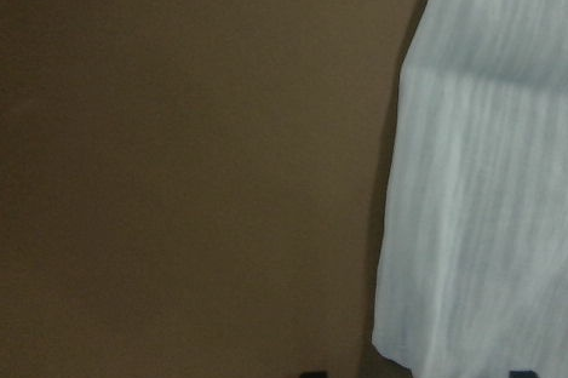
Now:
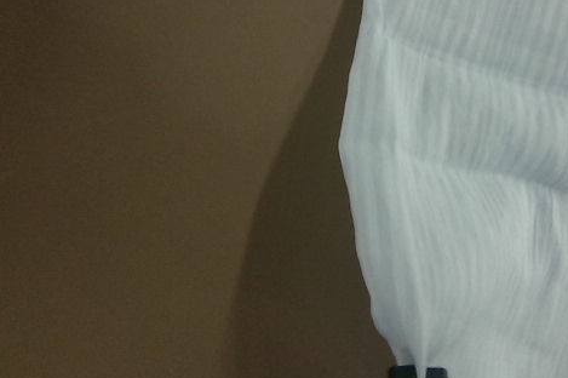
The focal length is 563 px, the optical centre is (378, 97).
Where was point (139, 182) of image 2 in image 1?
[187, 110]
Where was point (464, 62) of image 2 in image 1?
out of view
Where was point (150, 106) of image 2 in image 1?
[199, 11]
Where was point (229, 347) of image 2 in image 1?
[303, 319]
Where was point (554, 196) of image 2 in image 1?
out of view
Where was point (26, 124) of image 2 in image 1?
[41, 32]
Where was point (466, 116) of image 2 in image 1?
out of view
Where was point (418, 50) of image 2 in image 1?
out of view
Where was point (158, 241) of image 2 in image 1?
[212, 186]
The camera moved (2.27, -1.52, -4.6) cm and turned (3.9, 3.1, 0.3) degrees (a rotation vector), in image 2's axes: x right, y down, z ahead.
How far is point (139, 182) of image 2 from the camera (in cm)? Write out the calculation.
Same point in image 1: (187, 110)
Lens distortion: small
Without the rotation = (187, 110) rotated by (-3.9, -3.1, -0.3) degrees = (152, 150)
Shift in y = 150 - 182 = -32 px
Pixels from centre = 150 - 97 = 53 px
Depth = (focal length × move down - pixels from centre × move ahead) / shift = (563 × (-1.52) - 53 × (-4.6)) / (-32) = (-855.76 - (-243.8)) / (-32) = -611.96 / (-32) = 19.1 cm
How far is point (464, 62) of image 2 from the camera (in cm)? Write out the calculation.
Same point in image 1: out of view, so can't triangulate
Depth ≈ 21.6 cm
